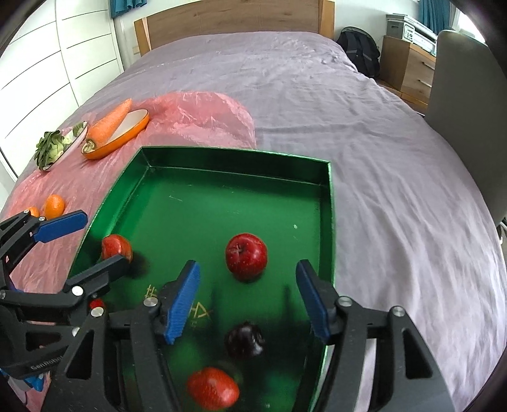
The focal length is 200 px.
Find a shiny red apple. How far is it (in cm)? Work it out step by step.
Pixel: (245, 251)
Edge pixels: (225, 257), (267, 257)
Size in pixels = 267 − 225 = 42 px
True size ≈ 2.9 cm
Distance from the camera = focal length × true size ÷ size in pixels = 200 × 2.9 ÷ 42 = 13.8 cm
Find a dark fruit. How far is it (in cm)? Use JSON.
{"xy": [243, 341], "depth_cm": 10.1}
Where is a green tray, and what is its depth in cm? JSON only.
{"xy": [178, 203], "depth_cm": 19.3}
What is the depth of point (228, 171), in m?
0.211
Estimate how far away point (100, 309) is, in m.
0.063
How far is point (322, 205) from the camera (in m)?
0.178
